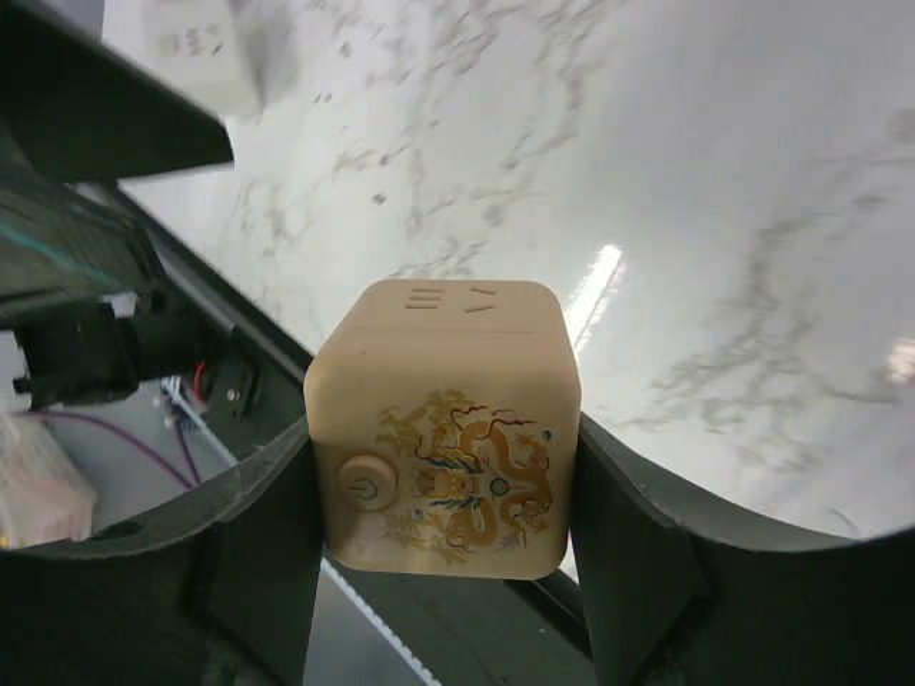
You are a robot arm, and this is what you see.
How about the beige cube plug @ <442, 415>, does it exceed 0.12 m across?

No

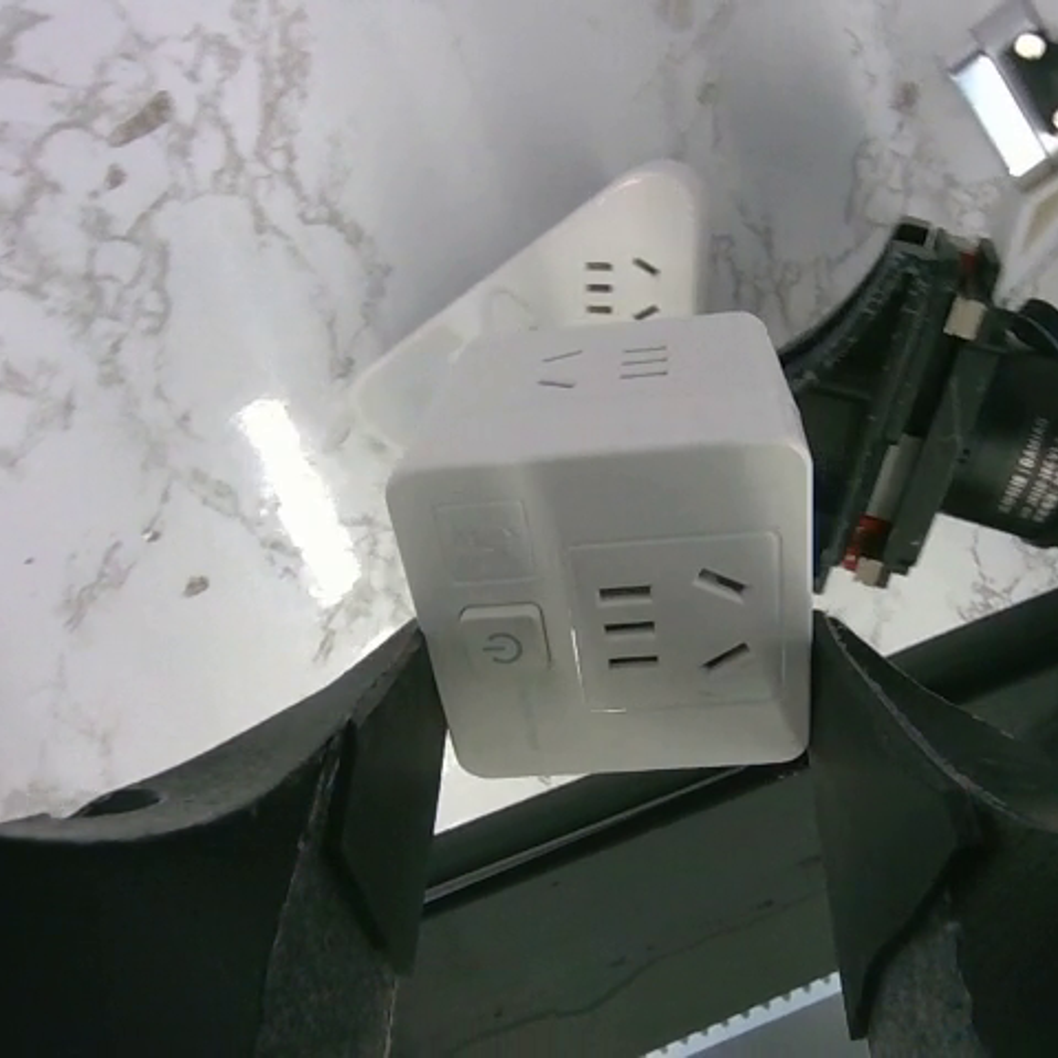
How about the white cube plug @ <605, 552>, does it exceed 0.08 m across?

No

